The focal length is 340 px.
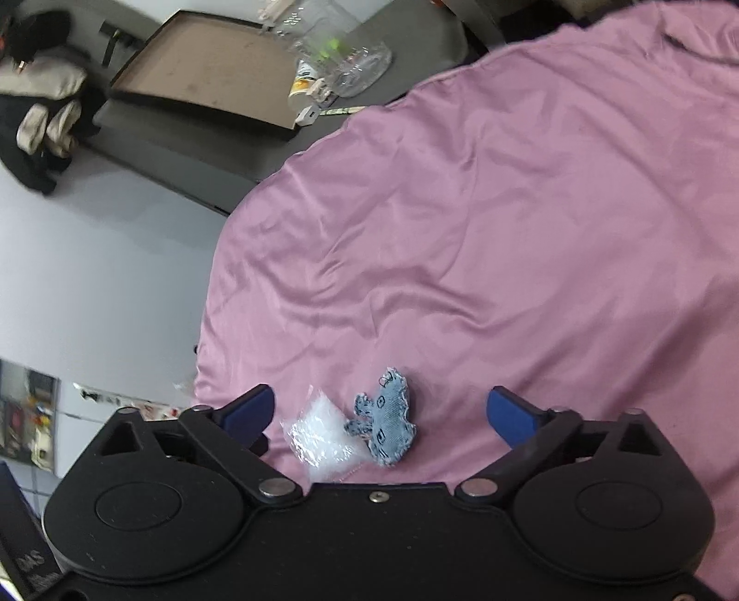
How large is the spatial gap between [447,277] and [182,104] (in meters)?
0.584

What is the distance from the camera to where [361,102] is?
17.41 inches

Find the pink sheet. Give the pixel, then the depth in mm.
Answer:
(508, 230), 212 mm

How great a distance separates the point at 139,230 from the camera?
1.178 m

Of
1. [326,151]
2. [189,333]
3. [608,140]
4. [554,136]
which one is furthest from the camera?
[189,333]

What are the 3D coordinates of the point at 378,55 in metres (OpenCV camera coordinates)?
(-0.001, -0.381, 0.426)

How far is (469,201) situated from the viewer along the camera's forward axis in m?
0.239

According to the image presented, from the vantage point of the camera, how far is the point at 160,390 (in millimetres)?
1187

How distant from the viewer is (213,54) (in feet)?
1.806

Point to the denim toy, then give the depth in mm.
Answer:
(388, 425), 210 mm

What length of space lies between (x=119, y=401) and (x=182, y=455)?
1.708 metres

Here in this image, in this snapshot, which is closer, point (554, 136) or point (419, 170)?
point (554, 136)

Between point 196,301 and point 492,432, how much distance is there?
1480 millimetres

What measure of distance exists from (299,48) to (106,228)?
119.2cm

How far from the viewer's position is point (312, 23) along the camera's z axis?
0.360 m

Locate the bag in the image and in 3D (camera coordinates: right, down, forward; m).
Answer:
[320,438], at (-0.045, 0.104, 0.252)

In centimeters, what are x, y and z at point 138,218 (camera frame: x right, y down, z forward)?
(-102.4, -36.7, 117.7)

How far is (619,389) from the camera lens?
140mm

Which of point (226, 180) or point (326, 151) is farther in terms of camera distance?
point (226, 180)

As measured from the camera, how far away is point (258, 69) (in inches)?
23.00
